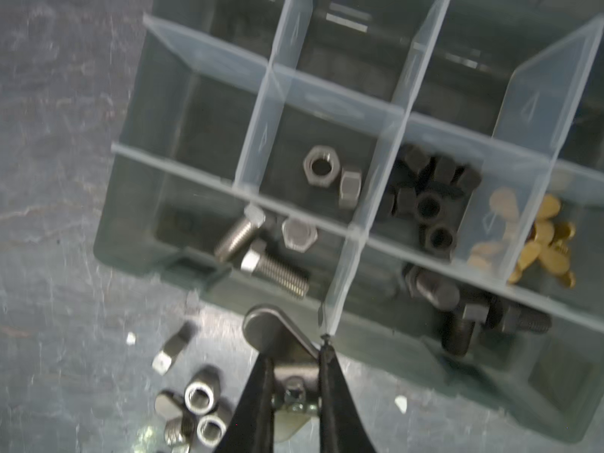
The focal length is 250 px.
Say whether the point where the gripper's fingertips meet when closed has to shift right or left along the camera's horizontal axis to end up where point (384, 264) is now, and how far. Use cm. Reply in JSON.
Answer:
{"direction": "right", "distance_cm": 6.4}

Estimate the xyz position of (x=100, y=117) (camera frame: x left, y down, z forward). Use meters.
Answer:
(0.157, -0.080, 0.193)

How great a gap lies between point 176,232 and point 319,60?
0.522 ft

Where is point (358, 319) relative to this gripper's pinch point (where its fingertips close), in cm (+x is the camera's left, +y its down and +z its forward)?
(-4.5, 1.8, 10.0)

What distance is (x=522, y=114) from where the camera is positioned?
15.2 centimetres

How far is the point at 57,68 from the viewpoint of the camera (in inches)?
7.53

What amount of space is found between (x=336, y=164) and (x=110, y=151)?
0.579 ft

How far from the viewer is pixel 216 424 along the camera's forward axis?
20.8 cm

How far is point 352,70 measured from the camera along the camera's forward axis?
0.177 metres

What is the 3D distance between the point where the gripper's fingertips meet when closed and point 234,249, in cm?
10.1

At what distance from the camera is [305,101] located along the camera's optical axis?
0.530ft

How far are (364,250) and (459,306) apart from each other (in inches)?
2.65

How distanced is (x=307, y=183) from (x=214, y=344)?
0.141 m

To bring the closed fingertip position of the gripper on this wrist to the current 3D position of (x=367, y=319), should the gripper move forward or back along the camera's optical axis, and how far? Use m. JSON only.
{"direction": "forward", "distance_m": 0.100}

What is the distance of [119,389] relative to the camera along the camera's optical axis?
8.50 inches

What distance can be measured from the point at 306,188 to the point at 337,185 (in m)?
0.022

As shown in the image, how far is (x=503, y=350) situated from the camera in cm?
19.2

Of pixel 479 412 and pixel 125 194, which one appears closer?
pixel 125 194

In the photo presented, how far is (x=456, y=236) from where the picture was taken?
0.568 ft

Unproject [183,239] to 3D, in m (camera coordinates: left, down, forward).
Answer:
(0.092, 0.009, 0.197)

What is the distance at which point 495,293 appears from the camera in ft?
0.561

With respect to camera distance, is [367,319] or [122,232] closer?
[122,232]

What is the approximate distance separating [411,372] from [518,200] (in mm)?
107

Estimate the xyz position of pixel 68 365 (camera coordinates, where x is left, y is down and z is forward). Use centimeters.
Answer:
(19.9, 11.0, 21.6)

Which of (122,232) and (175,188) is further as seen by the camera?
(175,188)
